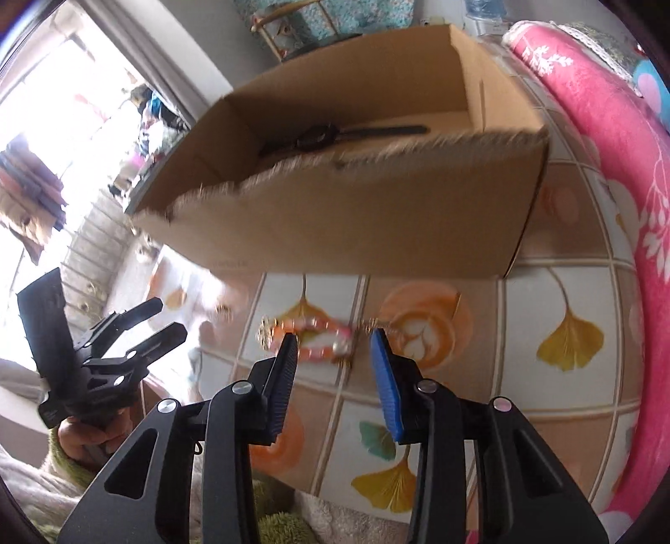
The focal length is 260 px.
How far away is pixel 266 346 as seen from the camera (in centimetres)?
18.8

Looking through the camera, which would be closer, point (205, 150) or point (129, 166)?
point (205, 150)

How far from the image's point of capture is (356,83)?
0.739 feet

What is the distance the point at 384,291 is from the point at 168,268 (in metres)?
0.300

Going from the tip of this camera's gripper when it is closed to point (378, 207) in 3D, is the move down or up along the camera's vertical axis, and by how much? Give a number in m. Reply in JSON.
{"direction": "up", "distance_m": 0.067}

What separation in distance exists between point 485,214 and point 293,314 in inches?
5.75

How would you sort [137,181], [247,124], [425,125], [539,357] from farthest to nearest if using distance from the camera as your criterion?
1. [137,181]
2. [247,124]
3. [425,125]
4. [539,357]

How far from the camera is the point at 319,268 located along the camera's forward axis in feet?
0.604

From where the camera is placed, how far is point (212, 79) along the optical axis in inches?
43.59

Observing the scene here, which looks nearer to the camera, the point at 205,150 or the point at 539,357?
the point at 539,357

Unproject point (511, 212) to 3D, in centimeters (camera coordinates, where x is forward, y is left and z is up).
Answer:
(8.9, -7.7, 2.8)

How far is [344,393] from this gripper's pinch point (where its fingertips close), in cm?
4.1

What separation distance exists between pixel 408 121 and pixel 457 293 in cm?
20.5

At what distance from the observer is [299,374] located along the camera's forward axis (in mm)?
167

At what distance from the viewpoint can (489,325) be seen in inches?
5.16

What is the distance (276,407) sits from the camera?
0.236 feet

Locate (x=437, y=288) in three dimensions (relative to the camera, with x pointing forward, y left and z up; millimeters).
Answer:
(156, -68, -7)

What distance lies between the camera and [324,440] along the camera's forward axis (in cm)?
13.8

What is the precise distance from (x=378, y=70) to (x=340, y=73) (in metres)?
0.043

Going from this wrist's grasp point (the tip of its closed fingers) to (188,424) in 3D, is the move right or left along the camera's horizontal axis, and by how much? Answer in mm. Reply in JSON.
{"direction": "left", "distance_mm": 46}

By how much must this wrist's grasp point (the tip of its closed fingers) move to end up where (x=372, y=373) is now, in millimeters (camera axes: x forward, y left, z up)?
(19, -23, -22)

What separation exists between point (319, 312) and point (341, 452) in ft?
0.322

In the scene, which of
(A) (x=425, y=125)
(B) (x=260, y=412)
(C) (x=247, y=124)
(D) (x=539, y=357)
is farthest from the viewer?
(C) (x=247, y=124)

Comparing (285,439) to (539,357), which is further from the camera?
(285,439)

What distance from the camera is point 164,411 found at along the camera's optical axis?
0.060 metres

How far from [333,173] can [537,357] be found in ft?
0.480

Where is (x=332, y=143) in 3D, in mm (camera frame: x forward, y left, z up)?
(272, 0, 156)
